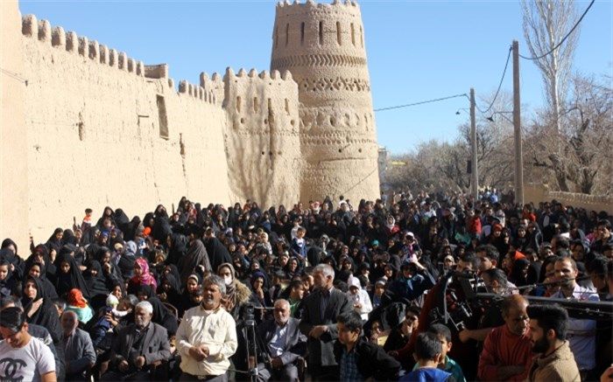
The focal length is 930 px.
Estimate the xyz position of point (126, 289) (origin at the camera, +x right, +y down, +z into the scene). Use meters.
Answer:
(-1.95, 1.07, 10.10)

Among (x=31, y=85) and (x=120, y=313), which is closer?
(x=120, y=313)

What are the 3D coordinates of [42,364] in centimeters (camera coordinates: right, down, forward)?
(-155, 102, 547)

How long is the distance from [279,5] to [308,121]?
414 centimetres

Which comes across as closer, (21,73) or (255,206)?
(21,73)

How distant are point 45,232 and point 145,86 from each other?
6.80 metres

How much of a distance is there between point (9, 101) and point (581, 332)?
10484mm

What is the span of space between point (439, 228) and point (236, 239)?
384 centimetres

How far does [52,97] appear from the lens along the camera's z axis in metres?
16.4

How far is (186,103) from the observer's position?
24734 mm

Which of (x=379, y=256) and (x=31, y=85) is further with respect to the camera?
(x=31, y=85)

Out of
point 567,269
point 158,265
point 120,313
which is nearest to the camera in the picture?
point 567,269

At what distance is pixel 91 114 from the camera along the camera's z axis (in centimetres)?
1822

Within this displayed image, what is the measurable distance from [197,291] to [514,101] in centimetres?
1312

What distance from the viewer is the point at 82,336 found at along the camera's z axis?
764cm

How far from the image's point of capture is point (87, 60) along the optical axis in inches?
715

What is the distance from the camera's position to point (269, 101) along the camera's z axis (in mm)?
30031

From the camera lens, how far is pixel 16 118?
46.3 feet

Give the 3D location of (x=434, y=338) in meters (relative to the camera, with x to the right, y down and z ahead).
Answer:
(0.68, 0.79, 4.97)

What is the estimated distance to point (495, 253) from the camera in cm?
902

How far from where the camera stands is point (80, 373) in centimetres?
760

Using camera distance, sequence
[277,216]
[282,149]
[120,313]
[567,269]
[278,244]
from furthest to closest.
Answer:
[282,149] > [277,216] > [278,244] > [120,313] > [567,269]

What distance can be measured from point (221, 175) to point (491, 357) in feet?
76.3
